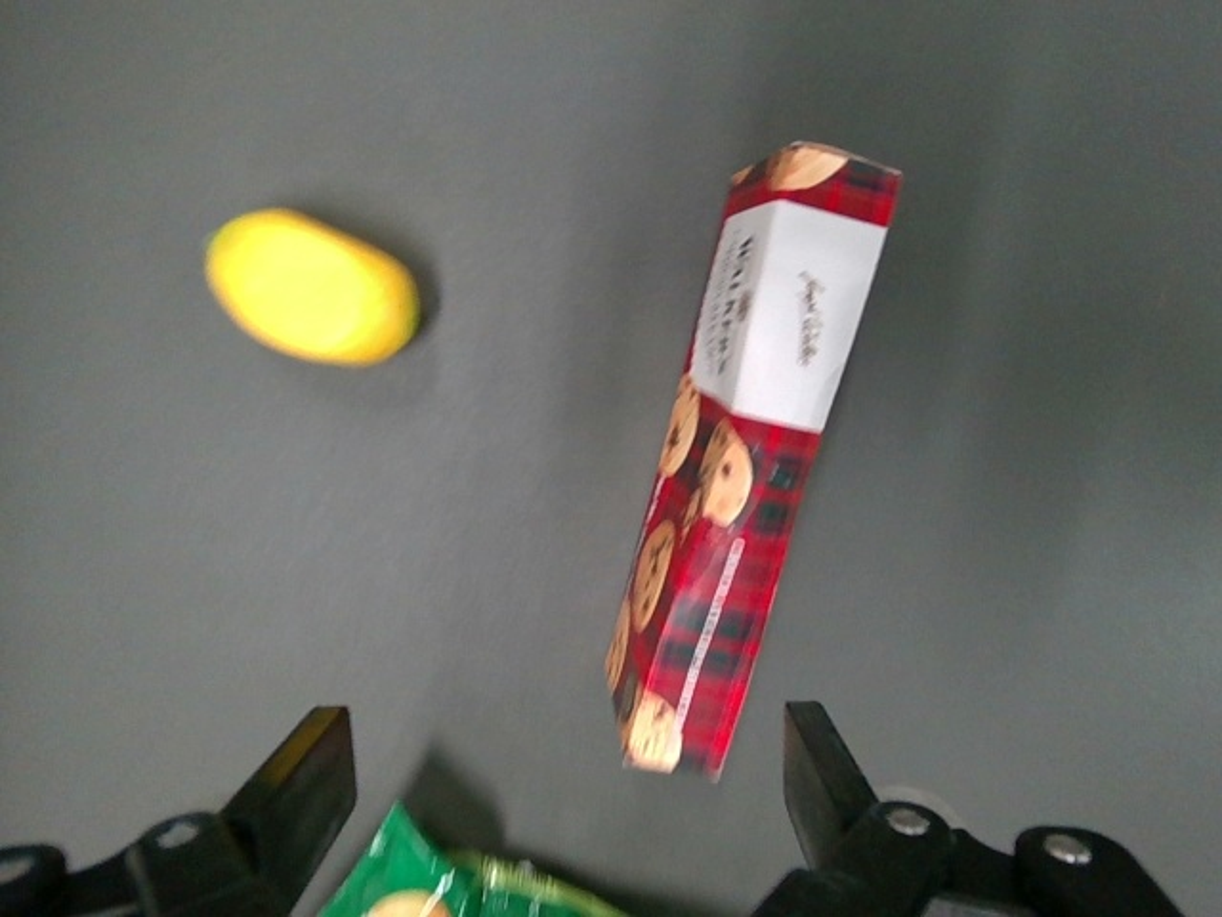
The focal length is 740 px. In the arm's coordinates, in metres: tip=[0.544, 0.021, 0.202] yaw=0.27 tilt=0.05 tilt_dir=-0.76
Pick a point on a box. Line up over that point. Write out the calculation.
Box: at (808, 211)
Where the gripper would land: (577, 496)
Error right in the image ≈ 0.080 m
Error up in the image ≈ 0.116 m
Image right, in the arm's axes = (cos(yaw), sin(yaw)) = (cos(0.27), sin(0.27)) = (0.964, 0.267)
Image up, in the arm's axes = (-sin(yaw), cos(yaw)) = (-0.267, 0.964)
Move = error right × image right + error up × image up = 0.080 × (0.964, 0.267) + 0.116 × (-0.267, 0.964) = (0.046, 0.133) m
Goal = tip + move = (0.544, 0.021) + (0.046, 0.133) = (0.590, 0.154) m
Length of the move = √(0.046² + 0.133²) = 0.141 m
Already lined up (within 0.02 m)? 0.141 ≥ 0.02, so no
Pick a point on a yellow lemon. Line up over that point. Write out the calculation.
Yellow lemon: at (312, 291)
Where the gripper would land: (577, 496)
Error right in the image ≈ -0.097 m
Error up in the image ≈ 0.093 m
Image right, in the arm's axes = (cos(yaw), sin(yaw)) = (cos(0.27), sin(0.27)) = (0.964, 0.267)
Image up, in the arm's axes = (-sin(yaw), cos(yaw)) = (-0.267, 0.964)
Move = error right × image right + error up × image up = -0.097 × (0.964, 0.267) + 0.093 × (-0.267, 0.964) = (-0.118, 0.064) m
Goal = tip + move = (0.544, 0.021) + (-0.118, 0.064) = (0.426, 0.085) m
Length of the move = √((-0.118)² + 0.064²) = 0.134 m
Already lined up (within 0.02 m)? 0.134 ≥ 0.02, so no
